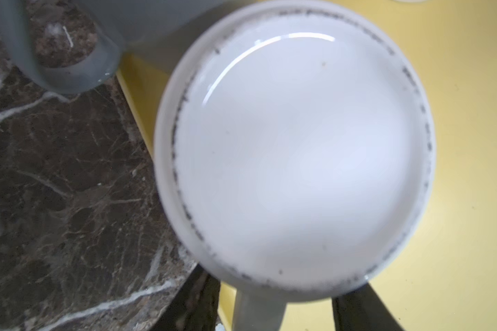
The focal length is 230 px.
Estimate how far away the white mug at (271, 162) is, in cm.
5.9
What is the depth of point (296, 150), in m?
0.062
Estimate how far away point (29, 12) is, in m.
0.134
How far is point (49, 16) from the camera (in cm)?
13.5
